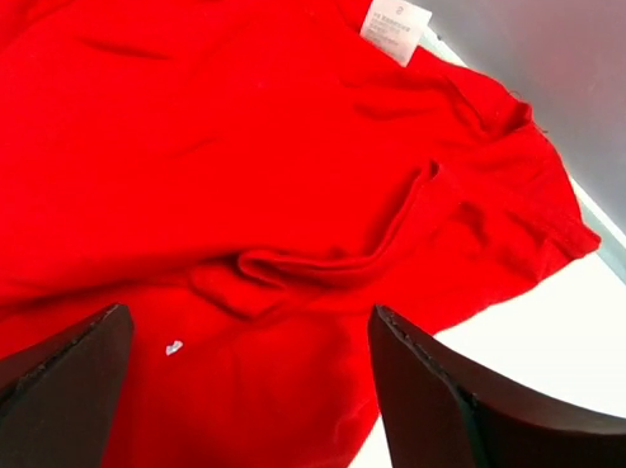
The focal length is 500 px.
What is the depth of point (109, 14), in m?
0.200
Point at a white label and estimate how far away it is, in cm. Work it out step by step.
Position in the image: (394, 27)
Edge pixels: (367, 13), (419, 40)
Apparent size = √((419 - 367)² + (40 - 13)²) = 59 px
Actual size ≈ 2.6 cm
Distance = focal length · actual size / apparent size = 500 · 2.6 / 59 = 22.0 cm
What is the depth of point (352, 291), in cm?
19.8
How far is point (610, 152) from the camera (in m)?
0.238
